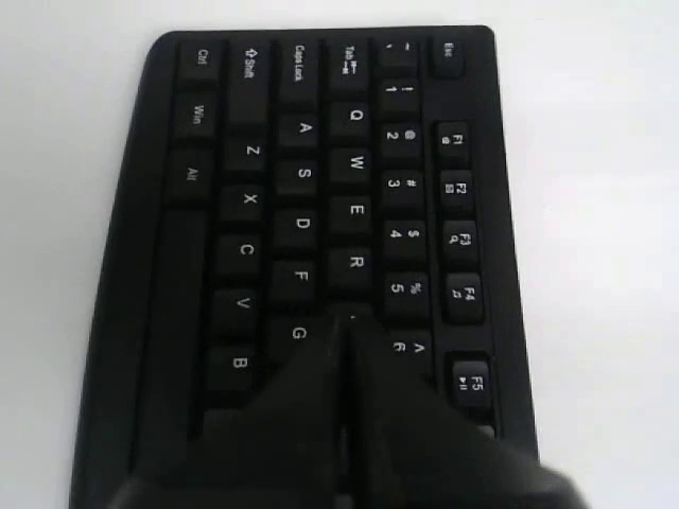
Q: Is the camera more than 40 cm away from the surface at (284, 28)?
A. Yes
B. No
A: B
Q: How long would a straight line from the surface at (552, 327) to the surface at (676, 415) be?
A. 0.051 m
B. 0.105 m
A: A
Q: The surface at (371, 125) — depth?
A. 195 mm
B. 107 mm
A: A
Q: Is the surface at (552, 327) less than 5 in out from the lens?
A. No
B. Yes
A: A
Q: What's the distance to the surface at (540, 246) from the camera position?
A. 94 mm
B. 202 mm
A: B
